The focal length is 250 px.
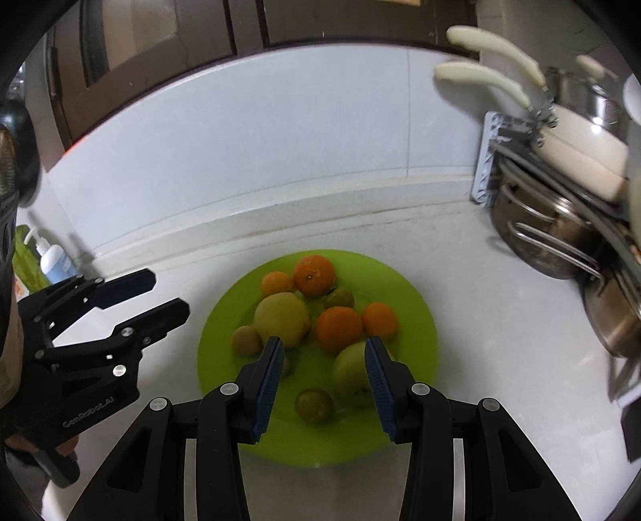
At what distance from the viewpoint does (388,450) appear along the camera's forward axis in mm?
153

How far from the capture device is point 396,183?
337 mm

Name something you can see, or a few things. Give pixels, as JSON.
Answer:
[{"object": "green plate", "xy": [270, 436]}]

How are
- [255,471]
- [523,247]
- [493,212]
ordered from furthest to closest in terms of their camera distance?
1. [493,212]
2. [523,247]
3. [255,471]

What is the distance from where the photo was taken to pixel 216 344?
218mm

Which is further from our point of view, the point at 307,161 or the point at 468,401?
the point at 307,161

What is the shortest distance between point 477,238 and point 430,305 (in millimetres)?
153

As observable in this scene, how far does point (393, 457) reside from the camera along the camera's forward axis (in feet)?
0.49

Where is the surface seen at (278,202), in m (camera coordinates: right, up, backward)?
(-0.064, 0.101, -0.331)

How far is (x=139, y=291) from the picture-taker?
0.15 meters

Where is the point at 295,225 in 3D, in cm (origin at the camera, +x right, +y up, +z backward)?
(-4.3, 7.4, -35.9)

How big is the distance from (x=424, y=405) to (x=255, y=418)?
55 millimetres

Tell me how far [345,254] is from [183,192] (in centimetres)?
24.7

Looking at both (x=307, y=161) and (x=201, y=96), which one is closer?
(x=201, y=96)

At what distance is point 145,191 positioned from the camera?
0.28 metres

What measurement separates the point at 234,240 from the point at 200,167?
0.12 m

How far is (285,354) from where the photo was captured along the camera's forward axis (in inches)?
8.58

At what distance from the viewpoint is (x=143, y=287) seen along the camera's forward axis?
0.503 ft
